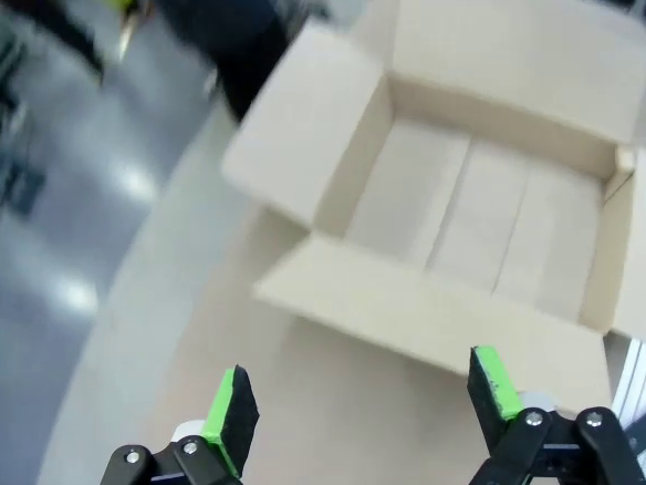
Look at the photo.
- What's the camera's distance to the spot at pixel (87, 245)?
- 1.84 meters
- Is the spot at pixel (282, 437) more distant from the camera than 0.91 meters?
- no
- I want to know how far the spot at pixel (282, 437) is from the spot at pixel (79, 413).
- 1.62 meters
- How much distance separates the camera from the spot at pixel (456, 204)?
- 0.53 meters
